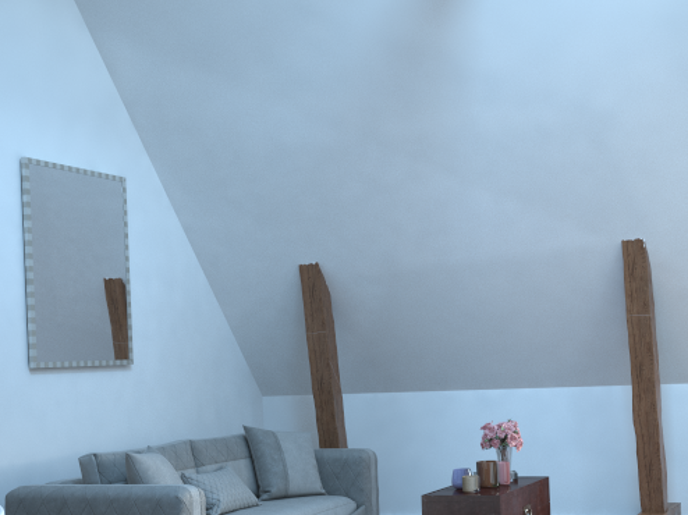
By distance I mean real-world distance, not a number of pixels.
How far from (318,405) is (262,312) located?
2.70 ft

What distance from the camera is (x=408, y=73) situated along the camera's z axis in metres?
7.30

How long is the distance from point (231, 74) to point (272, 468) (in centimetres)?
244

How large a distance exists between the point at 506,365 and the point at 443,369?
469 millimetres

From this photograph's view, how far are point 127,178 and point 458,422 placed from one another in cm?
285

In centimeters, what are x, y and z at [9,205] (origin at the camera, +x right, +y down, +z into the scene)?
(-185, -28, 700)

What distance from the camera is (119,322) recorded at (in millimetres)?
7779

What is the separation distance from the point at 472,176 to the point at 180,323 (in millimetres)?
2300

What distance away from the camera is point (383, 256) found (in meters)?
8.21

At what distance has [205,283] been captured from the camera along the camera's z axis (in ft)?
28.9

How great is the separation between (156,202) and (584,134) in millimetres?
2899

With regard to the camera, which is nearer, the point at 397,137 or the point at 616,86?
the point at 616,86

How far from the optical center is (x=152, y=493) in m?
6.06

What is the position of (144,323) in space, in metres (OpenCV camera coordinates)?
(-1.29, 0.43, 8.08)

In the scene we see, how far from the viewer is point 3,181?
6977 mm

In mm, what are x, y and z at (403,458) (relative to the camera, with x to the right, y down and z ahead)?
(430, 1466, 8917)

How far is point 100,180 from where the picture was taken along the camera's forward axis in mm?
7740

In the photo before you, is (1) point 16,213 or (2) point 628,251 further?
(2) point 628,251

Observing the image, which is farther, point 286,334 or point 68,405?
point 286,334

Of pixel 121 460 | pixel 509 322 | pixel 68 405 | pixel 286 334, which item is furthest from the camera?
pixel 286 334

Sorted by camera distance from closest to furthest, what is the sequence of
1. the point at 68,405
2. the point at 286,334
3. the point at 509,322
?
1. the point at 68,405
2. the point at 509,322
3. the point at 286,334

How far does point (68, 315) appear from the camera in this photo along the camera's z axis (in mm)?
7338

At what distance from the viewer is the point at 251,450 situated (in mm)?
7836
